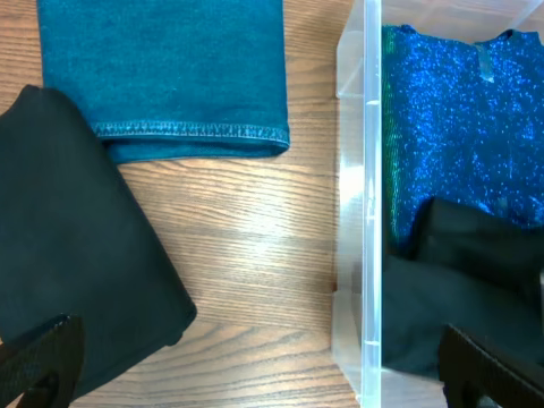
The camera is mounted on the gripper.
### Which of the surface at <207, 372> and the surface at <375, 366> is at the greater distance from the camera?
The surface at <207, 372>.

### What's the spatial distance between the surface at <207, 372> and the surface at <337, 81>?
My estimate is 12.7 in.

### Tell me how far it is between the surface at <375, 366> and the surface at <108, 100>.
Roughly 11.4 in in a straight line.

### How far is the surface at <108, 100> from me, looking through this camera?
I'd say 12.2 in.

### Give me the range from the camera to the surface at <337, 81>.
About 15.6 in from the camera.

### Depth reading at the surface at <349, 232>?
Roughly 13.6 in.

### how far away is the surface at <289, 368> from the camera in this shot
Roughly 14.0 in.

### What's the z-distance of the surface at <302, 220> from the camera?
That's 14.8 in.

